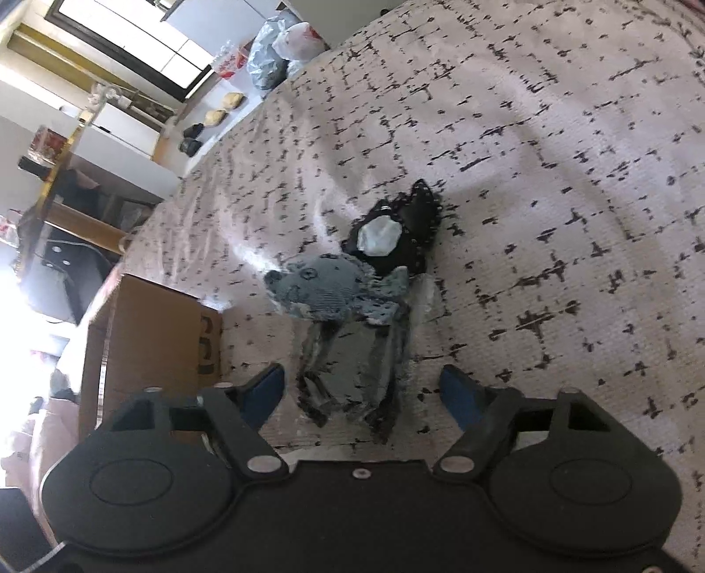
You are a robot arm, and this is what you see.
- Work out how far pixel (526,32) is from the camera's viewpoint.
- 16.5 centimeters
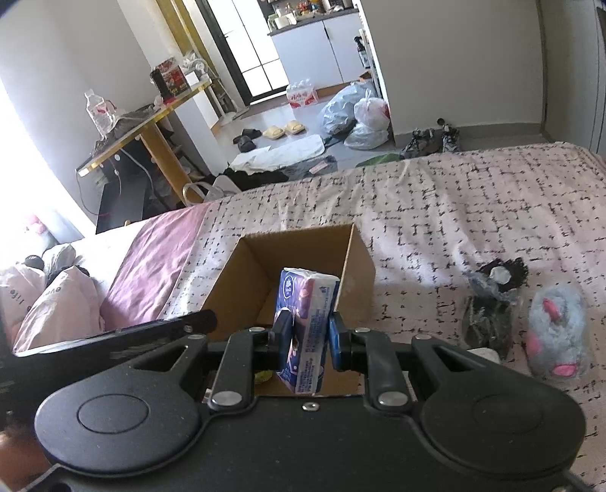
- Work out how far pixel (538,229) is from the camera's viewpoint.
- 30.2 centimeters
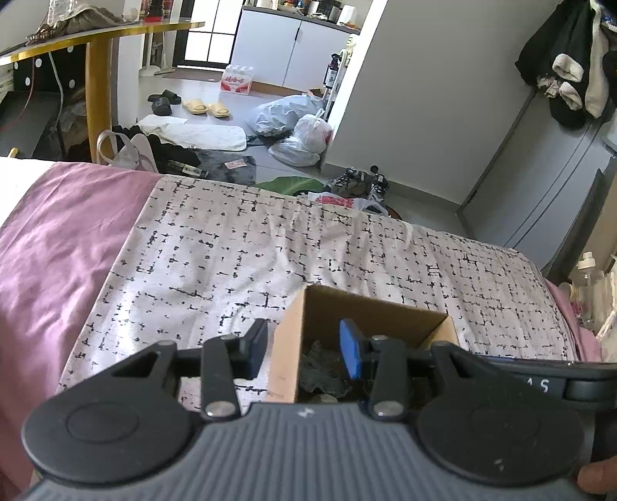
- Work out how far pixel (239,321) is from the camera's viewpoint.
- 29.9 centimeters
